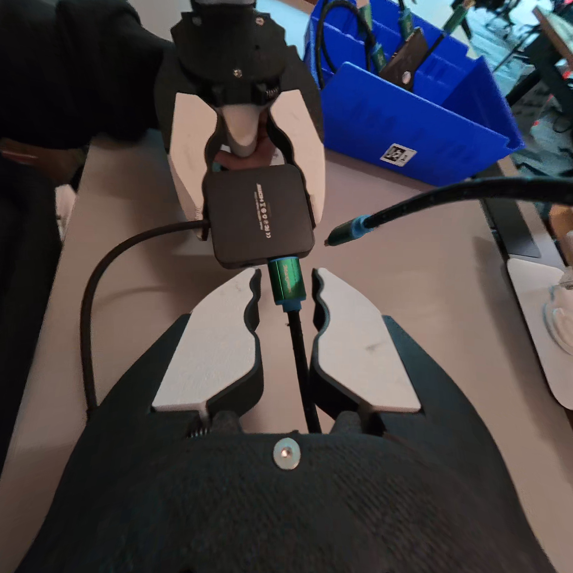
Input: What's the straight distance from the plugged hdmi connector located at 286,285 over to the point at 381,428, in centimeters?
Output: 9.1
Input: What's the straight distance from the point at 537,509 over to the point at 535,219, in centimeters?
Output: 49.5
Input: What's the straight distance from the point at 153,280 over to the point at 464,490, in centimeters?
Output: 23.0
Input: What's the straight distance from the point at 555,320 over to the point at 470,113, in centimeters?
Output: 35.9
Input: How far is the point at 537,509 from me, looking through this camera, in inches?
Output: 10.2
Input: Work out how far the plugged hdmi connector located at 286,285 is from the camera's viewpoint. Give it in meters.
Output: 0.141
